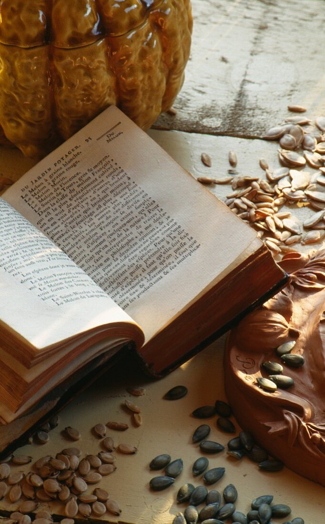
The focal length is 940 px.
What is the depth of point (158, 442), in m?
0.638
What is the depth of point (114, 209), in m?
0.701
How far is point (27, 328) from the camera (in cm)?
57.2
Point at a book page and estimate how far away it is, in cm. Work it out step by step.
Location: (131, 219)
Opposite edges: (47, 156), (215, 278)
Size in pixels = √((215 − 47)² + (278 − 156)²) = 208 px
True size ≈ 15.2 cm
Depth = focal length × true size / size in pixels = 940 × 15.2 / 208 = 68.7 cm
